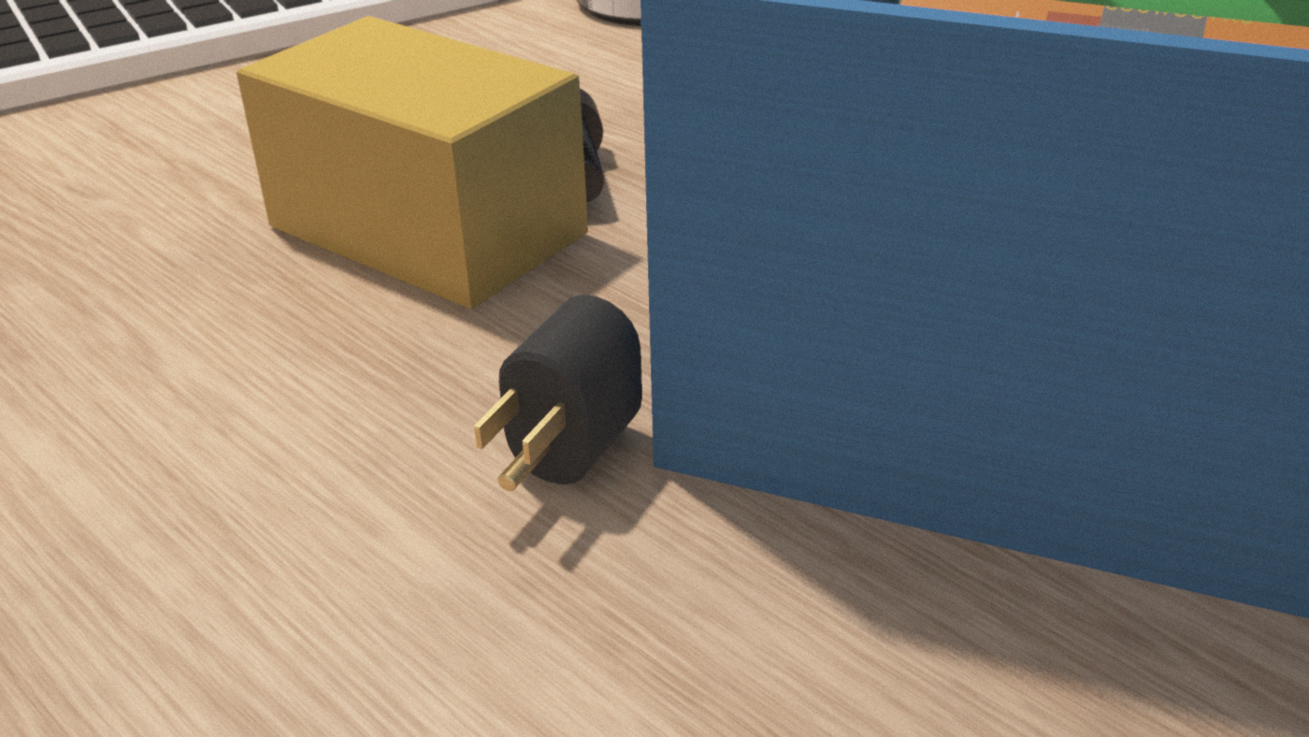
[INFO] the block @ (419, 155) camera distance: 0.363 m.
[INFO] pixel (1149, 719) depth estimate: 0.257 m.
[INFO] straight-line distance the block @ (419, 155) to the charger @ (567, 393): 0.101 m.
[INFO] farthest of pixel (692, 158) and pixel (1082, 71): Pixel (692, 158).
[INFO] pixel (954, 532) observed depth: 0.300 m.
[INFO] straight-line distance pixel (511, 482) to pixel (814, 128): 0.105 m.
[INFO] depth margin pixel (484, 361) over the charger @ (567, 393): 0.064 m.
